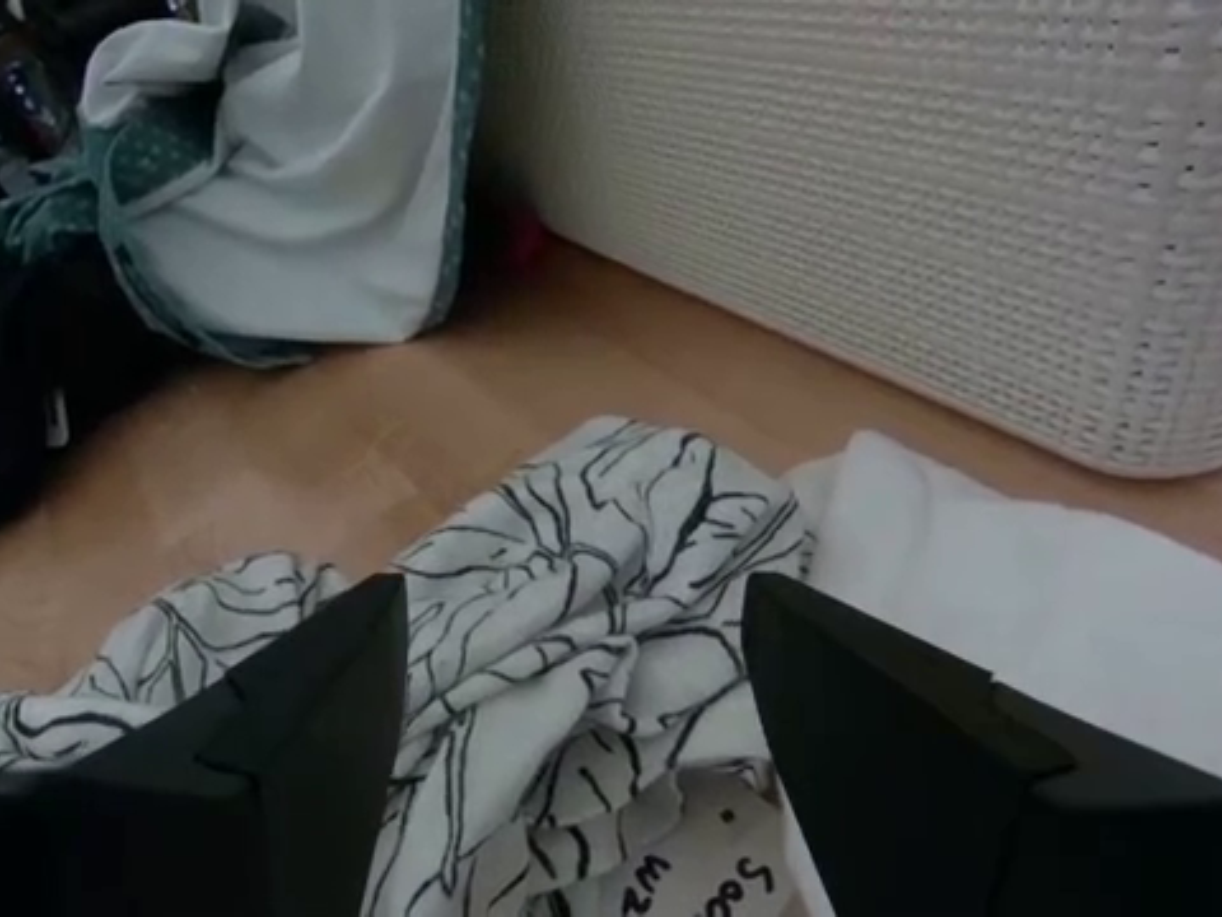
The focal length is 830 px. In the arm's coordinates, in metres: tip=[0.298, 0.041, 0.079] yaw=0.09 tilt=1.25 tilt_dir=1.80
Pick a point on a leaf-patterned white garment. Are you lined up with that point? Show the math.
Leaf-patterned white garment: at (576, 691)
Going straight down, the gripper lands at: (719, 862)
Gap right in the image ≈ -0.013 m
Gap up in the image ≈ 0.015 m
Image right, in the arm's axes = (cos(yaw), sin(yaw)) = (cos(0.09), sin(0.09)) = (0.996, 0.090)
Image up, in the arm's axes = (-sin(yaw), cos(yaw)) = (-0.090, 0.996)
Move = gap right × image right + gap up × image up = -0.013 × (0.996, 0.090) + 0.015 × (-0.090, 0.996) = (-0.014, 0.014) m
Target = tip + move = (0.298, 0.041) + (-0.014, 0.014) = (0.284, 0.055) m
Distance to move = √((-0.014)² + 0.014²) = 0.01980 m
Lined up (within 0.02 m)? 0.01980 < 0.02, so yes
